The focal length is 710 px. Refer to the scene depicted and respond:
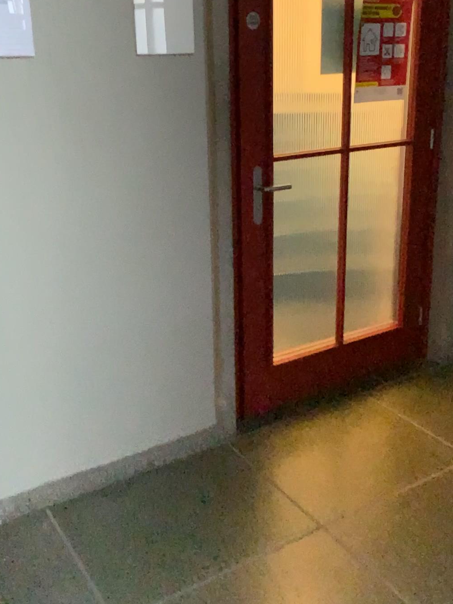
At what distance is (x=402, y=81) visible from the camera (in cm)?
297

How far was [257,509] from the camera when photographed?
2515 mm

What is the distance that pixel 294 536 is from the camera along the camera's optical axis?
7.77 ft

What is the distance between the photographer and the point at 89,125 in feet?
7.45

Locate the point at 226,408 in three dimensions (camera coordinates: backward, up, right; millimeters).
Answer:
(-2858, -416, 3)

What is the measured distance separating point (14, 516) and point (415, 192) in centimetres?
214

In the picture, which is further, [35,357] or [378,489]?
[378,489]

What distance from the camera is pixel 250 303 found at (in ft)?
9.33

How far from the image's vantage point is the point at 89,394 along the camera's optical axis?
256cm

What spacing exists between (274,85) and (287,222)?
542 mm

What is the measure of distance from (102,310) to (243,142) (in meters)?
0.80

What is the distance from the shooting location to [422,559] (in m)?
2.24

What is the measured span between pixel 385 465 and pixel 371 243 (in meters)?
0.97

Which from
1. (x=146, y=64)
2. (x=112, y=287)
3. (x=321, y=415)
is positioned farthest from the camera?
(x=321, y=415)

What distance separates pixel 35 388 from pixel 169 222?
72 cm

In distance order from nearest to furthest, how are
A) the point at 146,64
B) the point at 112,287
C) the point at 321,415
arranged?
the point at 146,64 → the point at 112,287 → the point at 321,415

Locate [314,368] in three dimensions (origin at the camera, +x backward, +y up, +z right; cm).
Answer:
(-316, -29, 39)

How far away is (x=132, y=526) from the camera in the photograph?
246cm

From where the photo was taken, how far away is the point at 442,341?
3541mm

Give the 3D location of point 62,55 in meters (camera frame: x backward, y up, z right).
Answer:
(-2.16, 0.76, -0.50)

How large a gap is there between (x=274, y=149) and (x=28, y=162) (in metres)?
0.95

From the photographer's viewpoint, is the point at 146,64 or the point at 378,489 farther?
the point at 378,489
